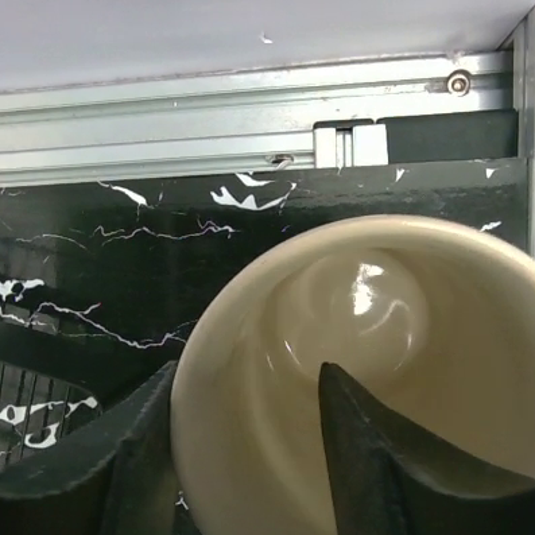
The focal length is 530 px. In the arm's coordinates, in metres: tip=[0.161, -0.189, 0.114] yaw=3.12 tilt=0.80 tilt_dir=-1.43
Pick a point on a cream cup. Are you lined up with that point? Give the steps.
Cream cup: at (402, 329)
Spot straight below the gripper: (252, 376)
Offset right in the picture ~ 0.045 m
Offset up in the picture ~ 0.008 m
Picture right, in the arm's axes = (cos(yaw), sin(yaw)) = (cos(3.12), sin(3.12)) = (-1.000, 0.022)
Picture up, in the arm's axes = (-sin(yaw), cos(yaw)) = (-0.022, -1.000)
Move = offset right * picture right + offset up * picture up = 0.045 * (-1.000, 0.022) + 0.008 * (-0.022, -1.000) = (-0.045, -0.007) m
Target = tip + move = (0.161, -0.189) + (-0.045, -0.007) = (0.116, -0.196) m
Length of the move = sqrt((-0.045)**2 + (-0.007)**2) = 0.046 m
Lined up (within 0.02 m)? 0.046 >= 0.02, so no
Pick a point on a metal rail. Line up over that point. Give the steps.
Metal rail: at (161, 107)
Spot straight below the gripper: (252, 376)
Offset right in the picture ~ -0.075 m
Offset up in the picture ~ 0.117 m
Picture right, in the arm's axes = (cos(yaw), sin(yaw)) = (cos(3.12), sin(3.12)) = (-1.000, 0.022)
Picture up, in the arm's axes = (-sin(yaw), cos(yaw)) = (-0.022, -1.000)
Move = offset right * picture right + offset up * picture up = -0.075 * (-1.000, 0.022) + 0.117 * (-0.022, -1.000) = (0.072, -0.119) m
Target = tip + move = (0.161, -0.189) + (0.072, -0.119) = (0.233, -0.308) m
Length of the move = sqrt(0.072**2 + (-0.119)**2) = 0.139 m
Lined up to begin with (within 0.02 m)? 0.139 >= 0.02, so no
